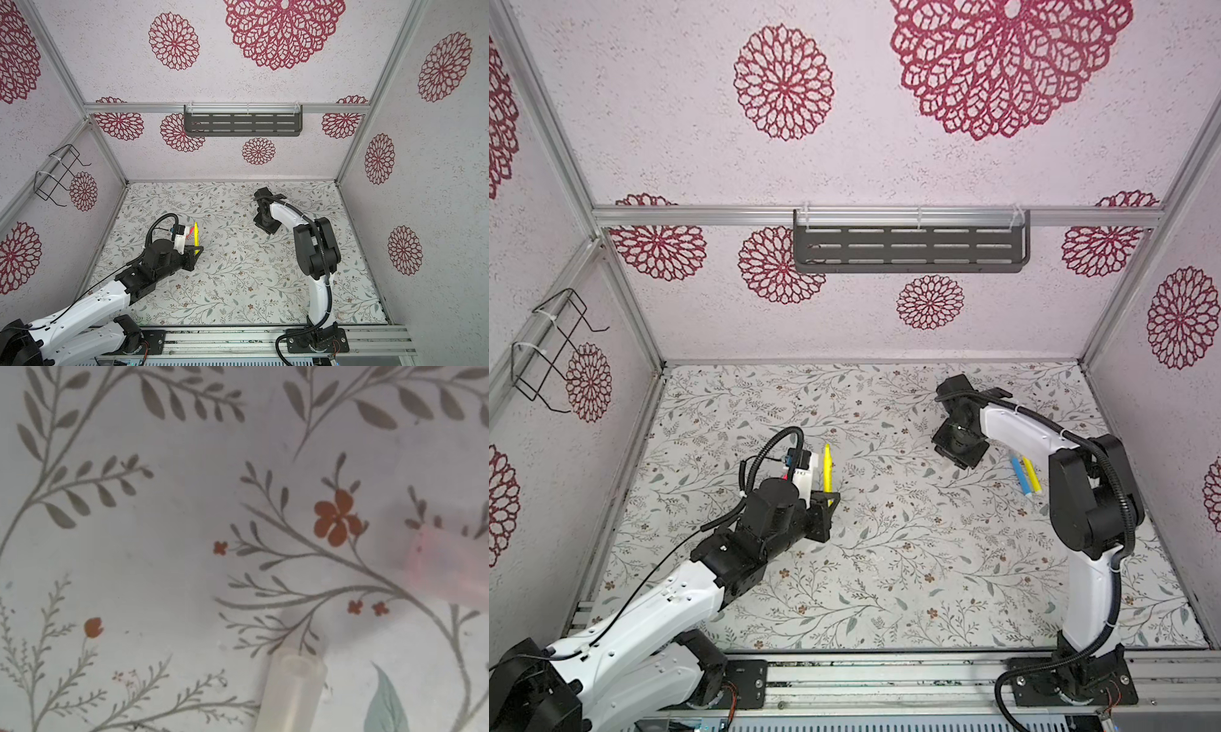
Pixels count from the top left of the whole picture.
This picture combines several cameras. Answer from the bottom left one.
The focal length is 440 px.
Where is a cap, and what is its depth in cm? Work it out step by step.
Position in the image: (284, 726)
Edge pixels: (257, 716), (310, 728)
Span in the image = √((310 - 257)² + (728 - 716)²) = 54 px
Actual span ≈ 1.6 cm
Distance = focal length × actual span / span in the image = 440 × 1.6 / 54 = 13.0 cm
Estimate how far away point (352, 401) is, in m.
0.11
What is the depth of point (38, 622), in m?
0.14
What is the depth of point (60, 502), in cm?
12.6
